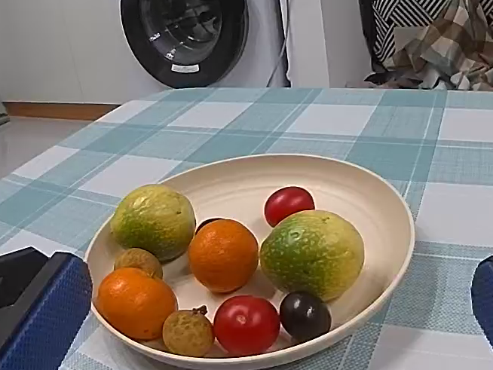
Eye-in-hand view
Planning a pinch grasp on the orange fruit @ (224, 252): how wide is it?
Roughly 3.9 cm.
camera to the round red tomato-like fruit @ (245, 320) distance pls
Roughly 19.2 cm.
depth check: the shallow cream round plate @ (232, 188) vs the orange fruit @ (224, 252), which is farther
The shallow cream round plate.
